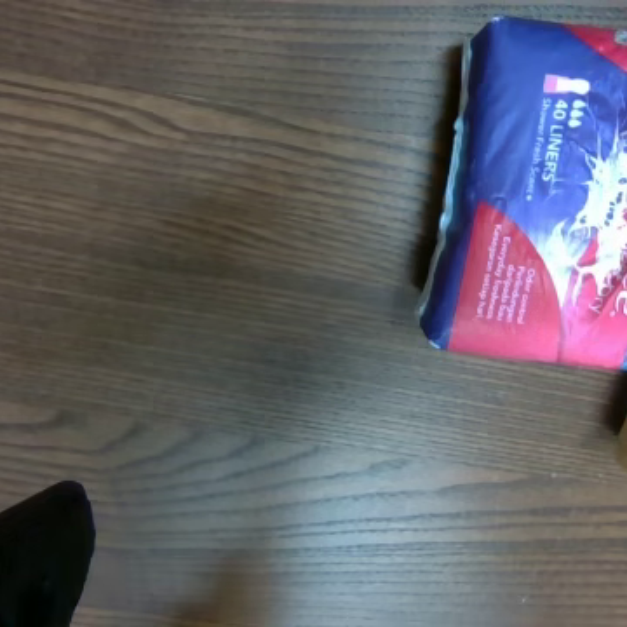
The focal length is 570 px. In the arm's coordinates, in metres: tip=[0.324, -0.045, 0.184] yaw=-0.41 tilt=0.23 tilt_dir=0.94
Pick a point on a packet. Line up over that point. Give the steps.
Packet: pixel (622, 122)
Where the gripper would land: (356, 293)
Error right in the picture ≈ 0.097 m
Error up in the picture ≈ 0.077 m
Picture right, in the arm's axes = (cos(yaw), sin(yaw)) = (cos(-0.41), sin(-0.41)) = (0.917, -0.399)
Picture up, in the arm's axes = (-sin(yaw), cos(yaw)) = (0.399, 0.917)
Move = error right * picture right + error up * picture up = 0.097 * (0.917, -0.399) + 0.077 * (0.399, 0.917) = (0.120, 0.032) m
Target = tip + move = (0.324, -0.045) + (0.120, 0.032) = (0.444, -0.013) m
Length of the move = sqrt(0.120^2 + 0.032^2) = 0.124 m
Lined up already (within 0.02 m)? 0.124 >= 0.02, so no
